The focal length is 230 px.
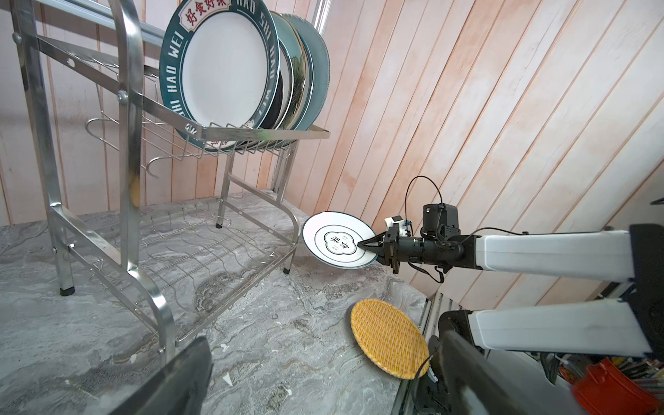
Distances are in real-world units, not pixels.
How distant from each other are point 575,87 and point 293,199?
2.913ft

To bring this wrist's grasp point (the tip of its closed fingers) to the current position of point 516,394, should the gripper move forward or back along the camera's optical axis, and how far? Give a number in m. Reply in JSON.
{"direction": "back", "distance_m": 0.031}

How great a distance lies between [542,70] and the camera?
56.2 cm

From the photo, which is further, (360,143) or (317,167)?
(317,167)

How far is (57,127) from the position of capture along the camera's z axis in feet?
1.471

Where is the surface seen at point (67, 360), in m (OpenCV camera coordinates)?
(-0.333, 0.176, 0.299)

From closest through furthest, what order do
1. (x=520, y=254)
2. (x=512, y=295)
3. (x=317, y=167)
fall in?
(x=520, y=254) → (x=512, y=295) → (x=317, y=167)

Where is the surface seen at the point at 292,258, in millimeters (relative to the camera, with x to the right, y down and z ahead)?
(-80, 101, 569)

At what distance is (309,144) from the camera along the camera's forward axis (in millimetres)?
932

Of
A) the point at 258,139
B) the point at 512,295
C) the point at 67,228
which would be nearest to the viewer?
the point at 258,139

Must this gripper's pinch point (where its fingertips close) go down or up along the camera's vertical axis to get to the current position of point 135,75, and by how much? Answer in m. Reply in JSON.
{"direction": "up", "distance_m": 0.157}

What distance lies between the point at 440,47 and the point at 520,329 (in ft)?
2.237

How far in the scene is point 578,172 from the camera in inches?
21.89

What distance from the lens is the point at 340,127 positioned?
2.804 ft

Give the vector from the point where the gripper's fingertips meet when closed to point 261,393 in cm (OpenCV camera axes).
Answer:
(-9.3, 19.7, 24.9)

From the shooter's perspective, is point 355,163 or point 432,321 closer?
point 432,321

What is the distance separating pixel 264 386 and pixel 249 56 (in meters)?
0.440

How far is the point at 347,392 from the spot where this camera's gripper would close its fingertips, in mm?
373

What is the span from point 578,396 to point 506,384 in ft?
2.673

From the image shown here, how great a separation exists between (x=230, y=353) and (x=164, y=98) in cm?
38.0

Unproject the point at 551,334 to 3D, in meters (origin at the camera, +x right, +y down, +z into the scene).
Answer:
(0.308, 0.153, 0.315)

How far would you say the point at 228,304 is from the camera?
0.379 m

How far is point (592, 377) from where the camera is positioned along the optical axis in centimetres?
53.6

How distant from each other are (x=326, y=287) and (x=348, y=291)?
0.062 m

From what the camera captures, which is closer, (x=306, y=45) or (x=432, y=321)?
(x=306, y=45)

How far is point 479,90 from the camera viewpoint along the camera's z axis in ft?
2.070

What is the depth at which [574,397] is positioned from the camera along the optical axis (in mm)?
553
